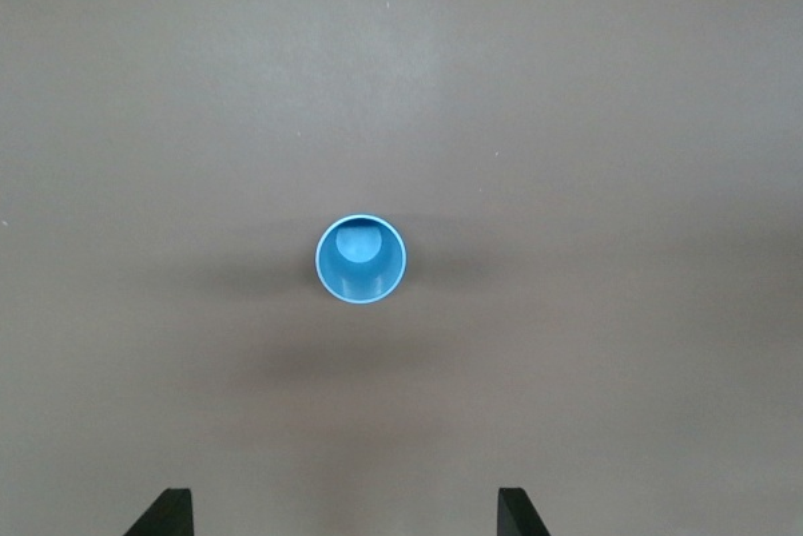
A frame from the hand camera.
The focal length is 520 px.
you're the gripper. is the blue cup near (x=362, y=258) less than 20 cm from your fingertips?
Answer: No.
